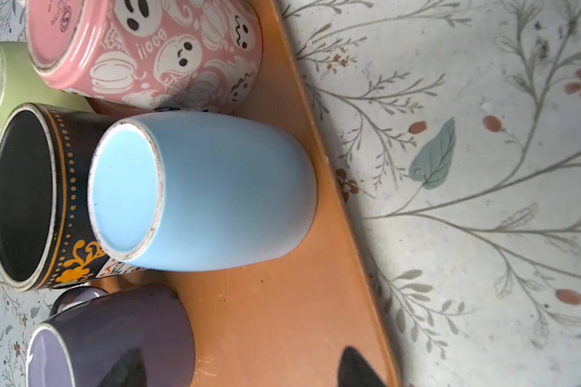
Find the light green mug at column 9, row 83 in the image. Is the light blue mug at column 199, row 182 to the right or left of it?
right
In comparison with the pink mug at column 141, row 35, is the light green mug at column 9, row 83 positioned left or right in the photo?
left
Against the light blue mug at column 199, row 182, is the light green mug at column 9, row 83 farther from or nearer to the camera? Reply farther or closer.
farther
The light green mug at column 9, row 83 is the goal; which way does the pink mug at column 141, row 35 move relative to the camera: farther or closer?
farther
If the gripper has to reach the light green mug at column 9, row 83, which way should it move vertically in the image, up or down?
up
